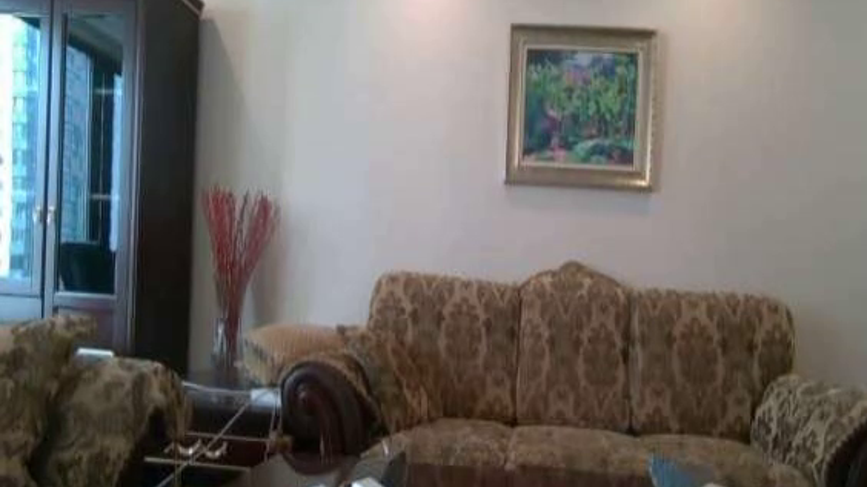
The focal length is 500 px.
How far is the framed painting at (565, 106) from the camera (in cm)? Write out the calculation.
True size ~ 79.8 cm
Edge pixels: (510, 105), (656, 110)
Apparent size = sqrt((656 - 510)**2 + (110 - 105)**2) = 146 px
Distance from the camera = focal length * true size / apparent size = 500 * 79.8 / 146 = 273.3 cm
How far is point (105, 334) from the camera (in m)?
2.481
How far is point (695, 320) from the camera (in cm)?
238.9
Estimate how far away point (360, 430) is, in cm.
189.8
